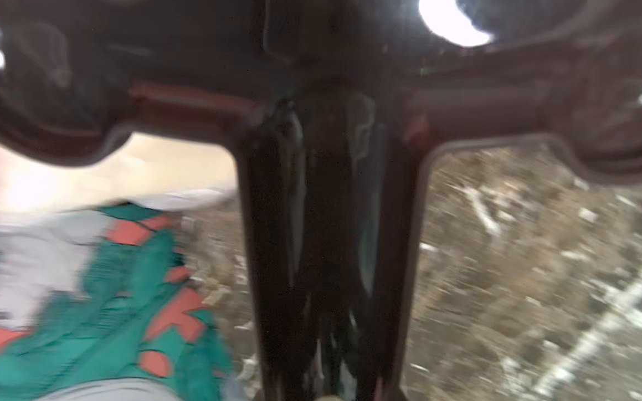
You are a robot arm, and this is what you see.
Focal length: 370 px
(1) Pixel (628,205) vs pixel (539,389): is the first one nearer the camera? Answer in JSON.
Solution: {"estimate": true}
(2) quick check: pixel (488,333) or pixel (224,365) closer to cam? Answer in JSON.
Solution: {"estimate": "pixel (488,333)"}
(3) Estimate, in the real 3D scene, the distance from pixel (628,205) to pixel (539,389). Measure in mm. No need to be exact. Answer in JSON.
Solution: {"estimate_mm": 142}
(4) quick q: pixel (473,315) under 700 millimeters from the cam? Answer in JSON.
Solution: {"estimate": true}
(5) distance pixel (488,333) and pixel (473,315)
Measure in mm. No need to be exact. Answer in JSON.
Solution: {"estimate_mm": 16}
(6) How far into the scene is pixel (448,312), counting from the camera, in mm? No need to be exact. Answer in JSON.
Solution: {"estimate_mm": 324}
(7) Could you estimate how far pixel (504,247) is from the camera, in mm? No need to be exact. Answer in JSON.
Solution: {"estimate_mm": 287}
